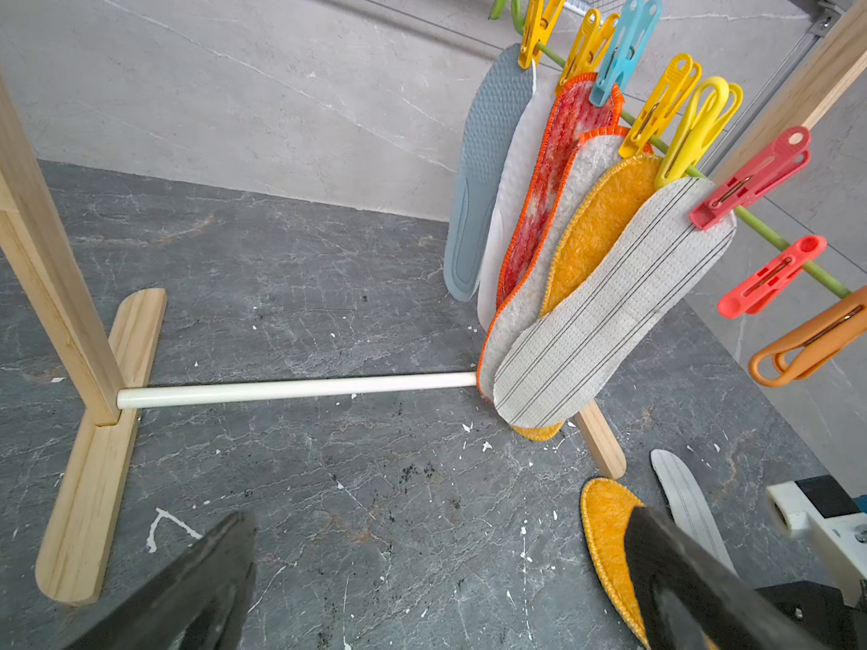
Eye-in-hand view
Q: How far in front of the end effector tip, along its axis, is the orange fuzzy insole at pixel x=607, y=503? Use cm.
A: About 18.1 cm, forward only.
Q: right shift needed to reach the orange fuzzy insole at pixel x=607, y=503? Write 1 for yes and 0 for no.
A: 1
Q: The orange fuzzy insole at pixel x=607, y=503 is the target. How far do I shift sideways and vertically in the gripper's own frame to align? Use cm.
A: Go 15.3 cm right and 20.7 cm down.
